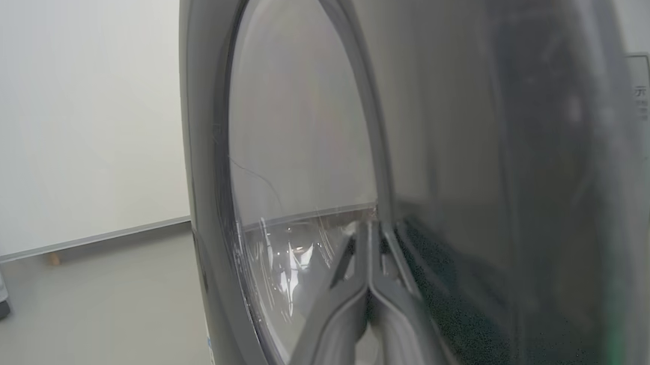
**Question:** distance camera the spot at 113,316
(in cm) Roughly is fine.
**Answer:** 88

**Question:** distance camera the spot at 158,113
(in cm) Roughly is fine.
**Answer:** 104

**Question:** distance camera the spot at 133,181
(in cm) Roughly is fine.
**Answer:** 106

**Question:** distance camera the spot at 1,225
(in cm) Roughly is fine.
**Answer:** 98

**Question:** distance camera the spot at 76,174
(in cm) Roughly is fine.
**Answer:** 102

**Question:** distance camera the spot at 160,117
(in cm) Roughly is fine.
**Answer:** 104

